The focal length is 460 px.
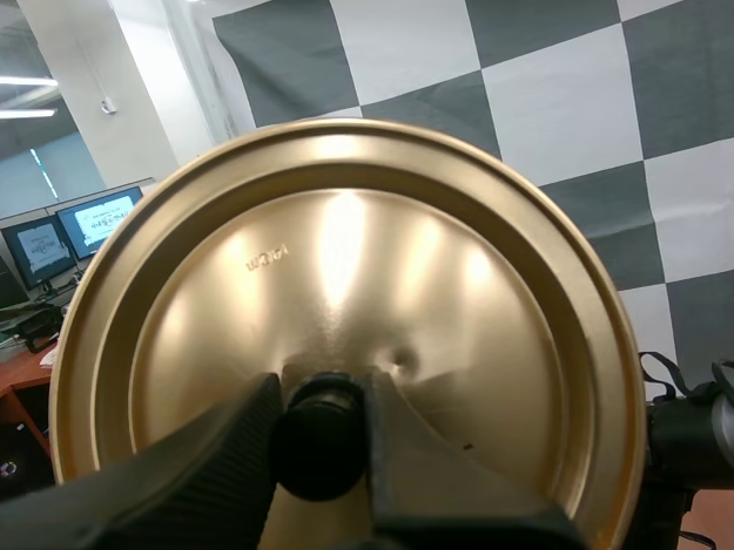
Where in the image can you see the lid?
(342, 265)

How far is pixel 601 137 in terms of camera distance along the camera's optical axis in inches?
21.70

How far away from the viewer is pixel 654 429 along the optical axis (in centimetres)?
33.1

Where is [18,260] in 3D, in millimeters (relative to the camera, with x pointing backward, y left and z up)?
(-2471, 1889, 77)

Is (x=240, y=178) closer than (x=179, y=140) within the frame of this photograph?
Yes

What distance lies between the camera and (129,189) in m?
3.506

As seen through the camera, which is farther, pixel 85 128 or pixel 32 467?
pixel 85 128

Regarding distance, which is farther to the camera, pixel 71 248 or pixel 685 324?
pixel 71 248

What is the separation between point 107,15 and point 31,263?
2.143 meters

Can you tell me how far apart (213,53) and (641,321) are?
671mm

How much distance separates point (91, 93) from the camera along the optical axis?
3.774 meters

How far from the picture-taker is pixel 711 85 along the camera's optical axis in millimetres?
507

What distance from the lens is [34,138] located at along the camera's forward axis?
13.591ft

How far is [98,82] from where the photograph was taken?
3719 mm

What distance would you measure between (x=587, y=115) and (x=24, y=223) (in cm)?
300.7

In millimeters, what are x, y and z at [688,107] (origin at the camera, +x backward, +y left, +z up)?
(-517, -371, 194)

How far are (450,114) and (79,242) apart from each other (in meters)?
3.163

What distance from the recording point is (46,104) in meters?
3.995
